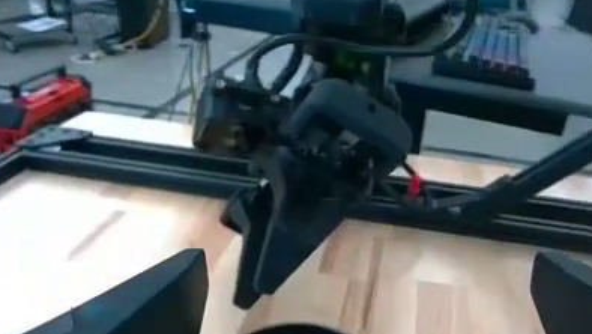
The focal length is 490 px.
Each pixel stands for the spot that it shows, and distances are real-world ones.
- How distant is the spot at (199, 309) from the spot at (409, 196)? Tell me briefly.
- Looks like 41.9 centimetres.
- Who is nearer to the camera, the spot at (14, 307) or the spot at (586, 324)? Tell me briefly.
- Should be the spot at (586, 324).
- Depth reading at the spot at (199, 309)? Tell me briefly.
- The spot at (199, 309) sits about 10.1 centimetres away.
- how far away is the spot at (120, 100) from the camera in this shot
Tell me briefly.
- 307.2 centimetres or so.
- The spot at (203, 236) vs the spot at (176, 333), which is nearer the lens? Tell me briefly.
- Looks like the spot at (176, 333).
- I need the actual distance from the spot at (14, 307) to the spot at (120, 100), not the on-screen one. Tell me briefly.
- The distance is about 287.4 centimetres.
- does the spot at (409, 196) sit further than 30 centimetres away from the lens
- Yep
